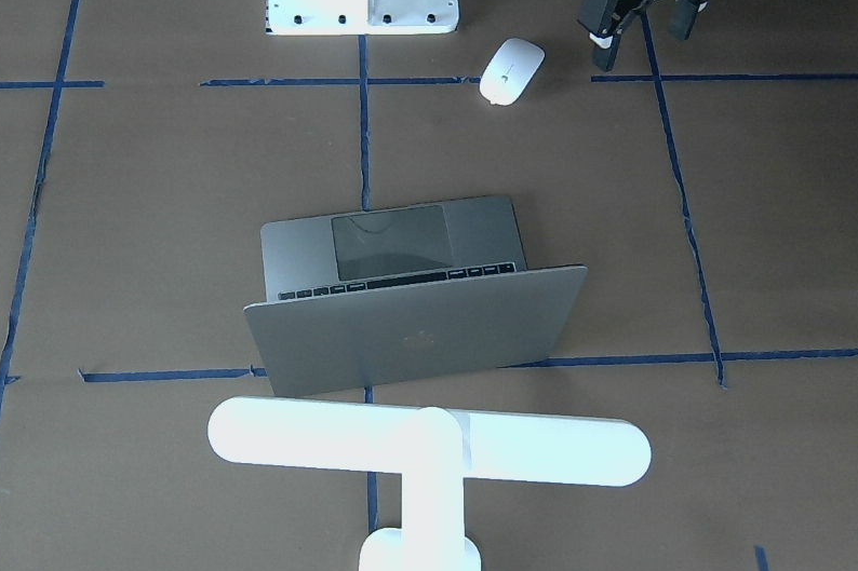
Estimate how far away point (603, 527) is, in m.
0.78
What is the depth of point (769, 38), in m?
1.06
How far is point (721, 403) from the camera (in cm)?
84.0
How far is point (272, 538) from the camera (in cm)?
75.7
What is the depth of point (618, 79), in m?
1.02
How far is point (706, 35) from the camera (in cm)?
106.1
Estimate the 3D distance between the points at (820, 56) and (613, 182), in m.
0.39
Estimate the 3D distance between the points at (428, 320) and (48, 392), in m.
0.43
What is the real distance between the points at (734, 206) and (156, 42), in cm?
79.4
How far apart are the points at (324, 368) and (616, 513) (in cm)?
34.1
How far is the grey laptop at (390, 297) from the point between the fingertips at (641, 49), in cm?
31.8
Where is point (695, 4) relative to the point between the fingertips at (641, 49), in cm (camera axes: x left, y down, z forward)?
-4.2, -3.4, -1.7
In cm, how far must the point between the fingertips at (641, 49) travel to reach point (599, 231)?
29.2
